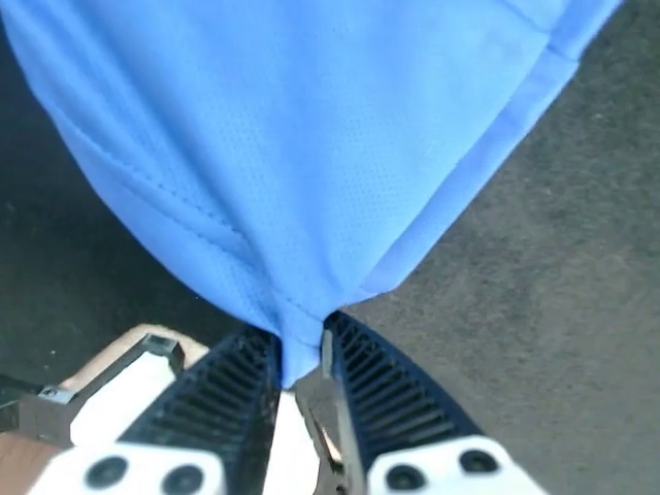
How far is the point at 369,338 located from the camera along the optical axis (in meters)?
0.114

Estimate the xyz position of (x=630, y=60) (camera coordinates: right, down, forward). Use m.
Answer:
(0.078, -0.051, 0.126)

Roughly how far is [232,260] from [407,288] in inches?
2.76

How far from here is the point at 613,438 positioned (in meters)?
0.198

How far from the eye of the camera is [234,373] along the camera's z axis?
100mm

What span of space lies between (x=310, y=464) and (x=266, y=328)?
12.1 cm

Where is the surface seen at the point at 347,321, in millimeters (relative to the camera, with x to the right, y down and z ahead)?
(1, 19, 122)

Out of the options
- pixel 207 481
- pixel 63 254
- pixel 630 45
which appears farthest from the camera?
pixel 63 254

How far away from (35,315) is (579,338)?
0.211m

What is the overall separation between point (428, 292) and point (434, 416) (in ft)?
0.265

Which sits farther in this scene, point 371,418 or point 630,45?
point 630,45

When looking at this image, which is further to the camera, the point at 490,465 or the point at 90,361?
the point at 90,361

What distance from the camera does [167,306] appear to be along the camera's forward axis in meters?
0.181

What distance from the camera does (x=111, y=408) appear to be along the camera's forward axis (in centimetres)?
20.0

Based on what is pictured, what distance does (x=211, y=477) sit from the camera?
7.2 centimetres

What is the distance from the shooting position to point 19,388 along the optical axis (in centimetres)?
20.6

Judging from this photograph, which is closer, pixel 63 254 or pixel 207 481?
pixel 207 481

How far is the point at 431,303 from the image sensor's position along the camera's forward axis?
16.9 centimetres

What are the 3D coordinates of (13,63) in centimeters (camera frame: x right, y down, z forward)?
(-9.7, -5.5, 13.7)

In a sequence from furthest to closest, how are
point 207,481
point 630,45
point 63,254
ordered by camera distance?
point 63,254 → point 630,45 → point 207,481

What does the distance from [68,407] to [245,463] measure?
16.4cm

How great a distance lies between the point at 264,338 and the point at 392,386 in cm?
3.5

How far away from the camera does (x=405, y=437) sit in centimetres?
8.5
